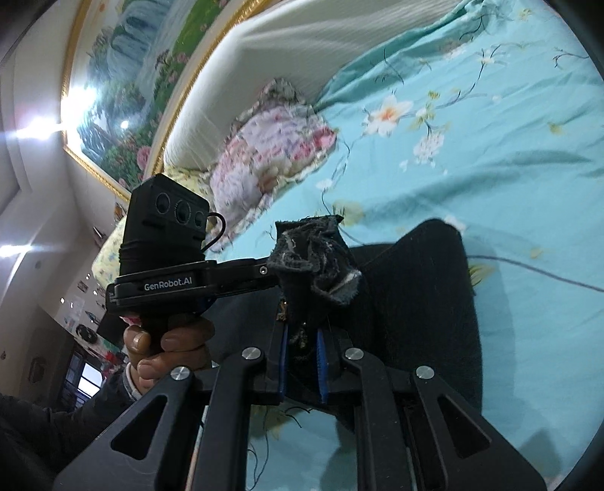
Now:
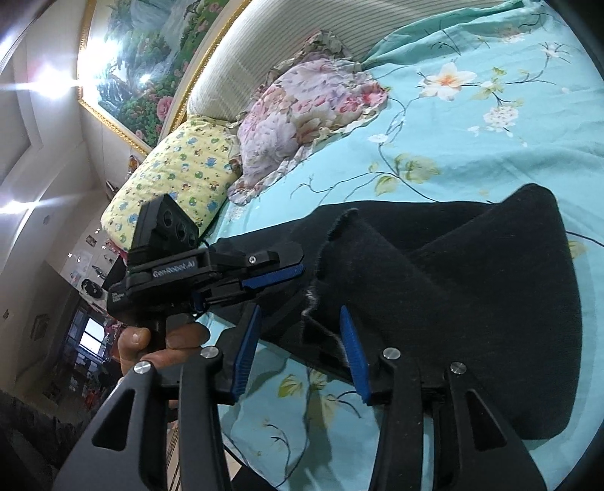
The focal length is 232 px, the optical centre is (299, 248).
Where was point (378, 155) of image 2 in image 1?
[321, 202]
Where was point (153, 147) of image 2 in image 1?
hidden
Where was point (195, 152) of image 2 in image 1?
hidden
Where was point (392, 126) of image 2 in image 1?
[336, 170]
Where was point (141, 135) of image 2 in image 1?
[124, 183]
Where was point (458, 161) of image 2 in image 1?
[380, 203]
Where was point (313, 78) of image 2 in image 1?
[270, 128]
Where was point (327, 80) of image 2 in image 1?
[282, 129]
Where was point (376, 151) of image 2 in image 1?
[319, 198]
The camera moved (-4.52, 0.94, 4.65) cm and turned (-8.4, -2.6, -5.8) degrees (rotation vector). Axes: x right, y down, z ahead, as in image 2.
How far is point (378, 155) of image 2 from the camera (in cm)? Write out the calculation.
In image 1: (321, 202)
Lens distortion: too large to triangulate
Depth ≈ 27.2 cm
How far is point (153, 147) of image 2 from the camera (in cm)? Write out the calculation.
In image 1: hidden, so can't triangulate
Depth ≈ 121.5 cm
